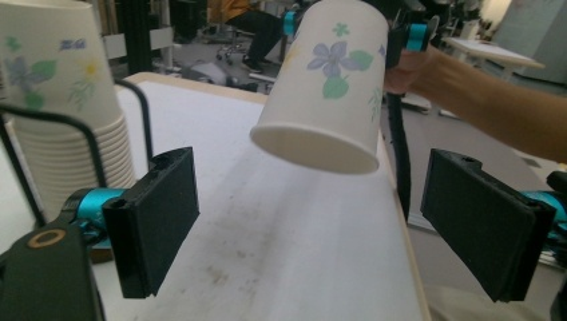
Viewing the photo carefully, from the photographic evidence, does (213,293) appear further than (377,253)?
No

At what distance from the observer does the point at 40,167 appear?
208 mm

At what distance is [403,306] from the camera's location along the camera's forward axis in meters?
0.248

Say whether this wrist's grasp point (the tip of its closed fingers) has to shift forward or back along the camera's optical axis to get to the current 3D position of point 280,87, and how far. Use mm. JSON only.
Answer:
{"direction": "forward", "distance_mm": 35}

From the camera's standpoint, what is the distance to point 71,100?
191 millimetres

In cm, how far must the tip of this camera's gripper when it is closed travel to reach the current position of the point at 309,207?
23.5

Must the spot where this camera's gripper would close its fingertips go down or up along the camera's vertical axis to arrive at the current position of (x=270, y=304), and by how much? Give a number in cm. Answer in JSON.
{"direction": "down", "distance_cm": 10.8}

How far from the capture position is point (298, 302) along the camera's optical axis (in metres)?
0.237

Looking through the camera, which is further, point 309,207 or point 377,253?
point 309,207

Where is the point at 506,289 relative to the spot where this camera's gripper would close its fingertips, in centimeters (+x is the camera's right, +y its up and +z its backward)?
(3.9, -2.1, 5.1)

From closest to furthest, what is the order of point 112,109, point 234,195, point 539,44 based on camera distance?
1. point 112,109
2. point 234,195
3. point 539,44

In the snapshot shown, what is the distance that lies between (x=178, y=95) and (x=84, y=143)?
15.51 inches

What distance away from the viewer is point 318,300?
242 millimetres

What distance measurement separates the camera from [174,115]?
49.9cm

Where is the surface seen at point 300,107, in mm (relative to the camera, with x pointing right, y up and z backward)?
(8, 24, -134)

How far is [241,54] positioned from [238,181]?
11.454 ft

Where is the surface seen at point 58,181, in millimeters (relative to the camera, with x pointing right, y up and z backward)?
(-167, -15, -213)

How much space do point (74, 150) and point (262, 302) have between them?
0.181m

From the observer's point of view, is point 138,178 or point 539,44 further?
point 539,44

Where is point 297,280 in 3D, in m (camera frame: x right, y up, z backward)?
(0.012, -0.106, -0.256)

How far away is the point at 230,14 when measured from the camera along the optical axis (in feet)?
9.411

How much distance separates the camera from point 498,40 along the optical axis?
12.886ft

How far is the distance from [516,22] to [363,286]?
4965mm

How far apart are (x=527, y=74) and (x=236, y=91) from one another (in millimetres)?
4835

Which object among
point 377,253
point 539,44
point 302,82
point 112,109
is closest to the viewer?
point 302,82

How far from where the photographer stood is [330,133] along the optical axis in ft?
0.418

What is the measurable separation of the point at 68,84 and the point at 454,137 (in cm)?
278.4
